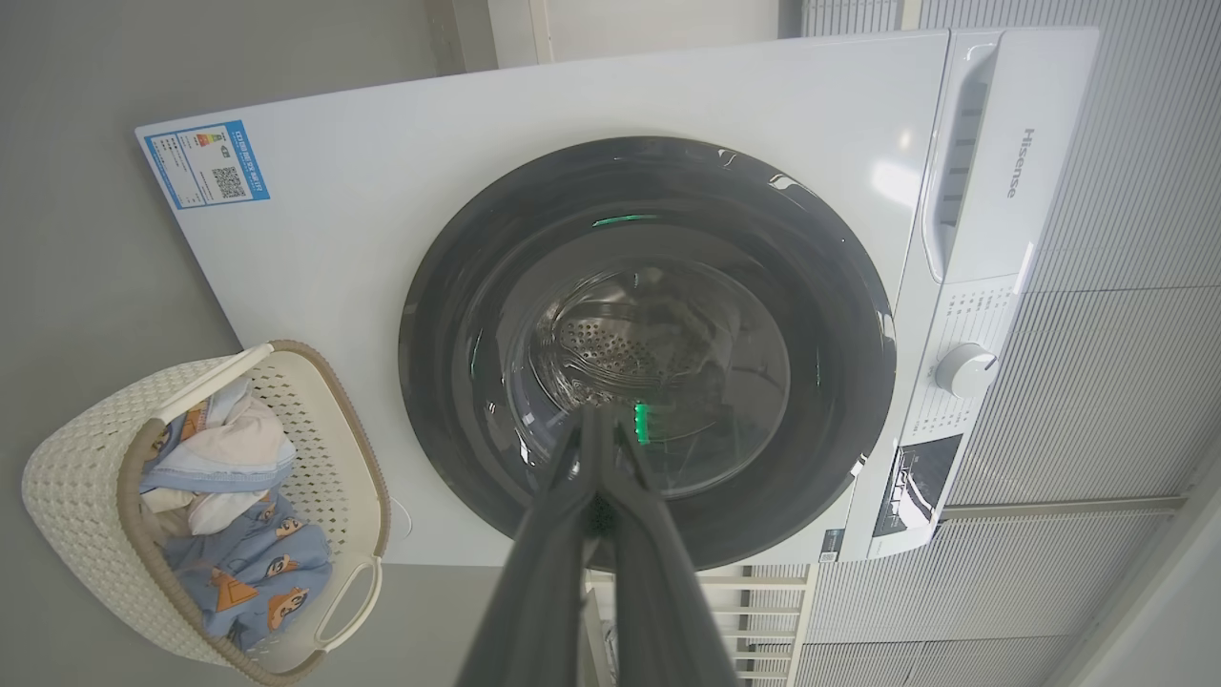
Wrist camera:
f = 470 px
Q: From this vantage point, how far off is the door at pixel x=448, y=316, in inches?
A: 17 inches
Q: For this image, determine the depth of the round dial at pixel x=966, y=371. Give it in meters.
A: 0.46 meters
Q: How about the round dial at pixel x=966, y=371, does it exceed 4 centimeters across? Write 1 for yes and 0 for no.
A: 1
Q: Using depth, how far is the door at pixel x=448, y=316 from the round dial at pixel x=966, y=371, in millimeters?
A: 505 millimeters
